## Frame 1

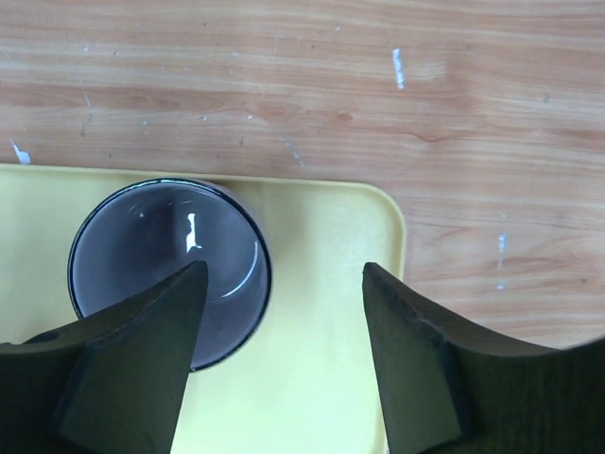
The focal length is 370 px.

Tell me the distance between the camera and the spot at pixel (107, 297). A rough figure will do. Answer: Approximately 17 cm
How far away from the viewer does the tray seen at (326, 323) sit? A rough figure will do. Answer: Approximately 26 cm
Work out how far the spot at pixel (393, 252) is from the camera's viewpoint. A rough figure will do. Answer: Approximately 25 cm
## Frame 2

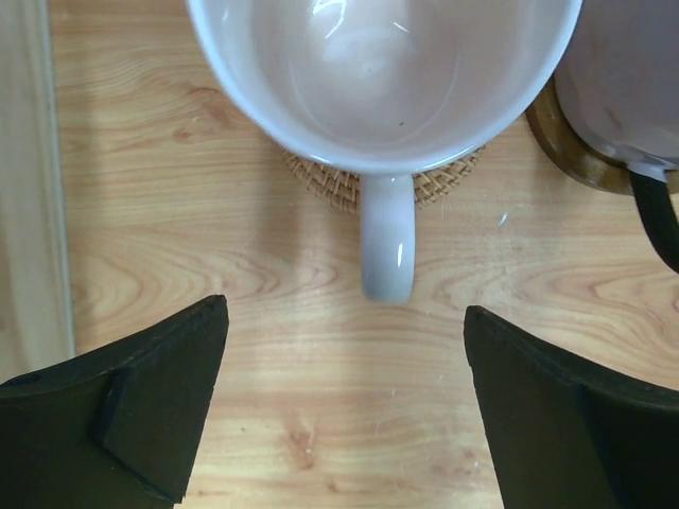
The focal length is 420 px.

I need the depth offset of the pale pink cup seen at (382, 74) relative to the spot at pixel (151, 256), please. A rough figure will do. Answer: Approximately -3 cm
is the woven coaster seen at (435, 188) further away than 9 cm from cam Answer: Yes
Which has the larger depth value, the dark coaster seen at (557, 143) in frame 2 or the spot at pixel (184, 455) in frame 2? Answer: The dark coaster seen at (557, 143) in frame 2
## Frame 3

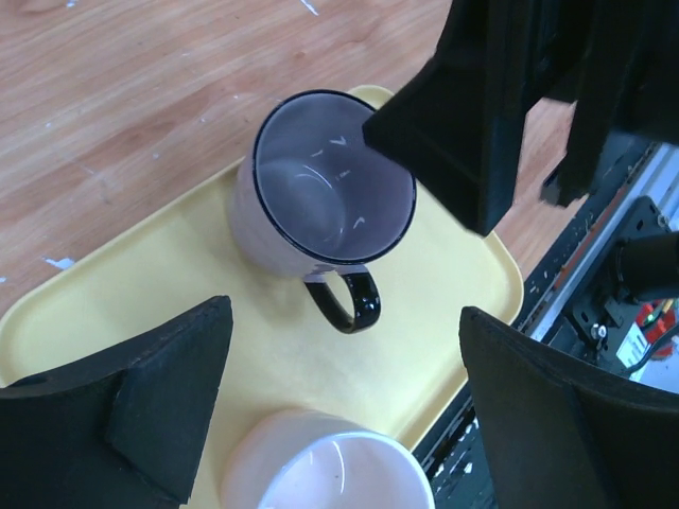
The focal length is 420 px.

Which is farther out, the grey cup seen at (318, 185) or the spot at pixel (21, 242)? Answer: The grey cup seen at (318, 185)
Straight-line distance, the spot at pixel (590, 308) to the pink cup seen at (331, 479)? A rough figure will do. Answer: Approximately 29 cm
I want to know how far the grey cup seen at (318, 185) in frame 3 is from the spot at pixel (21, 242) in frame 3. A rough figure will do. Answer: Approximately 17 cm
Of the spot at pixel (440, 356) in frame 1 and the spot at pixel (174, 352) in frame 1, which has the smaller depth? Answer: The spot at pixel (440, 356) in frame 1
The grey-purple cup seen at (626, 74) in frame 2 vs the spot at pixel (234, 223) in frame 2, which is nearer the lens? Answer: The grey-purple cup seen at (626, 74) in frame 2
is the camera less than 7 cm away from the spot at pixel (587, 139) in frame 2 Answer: No
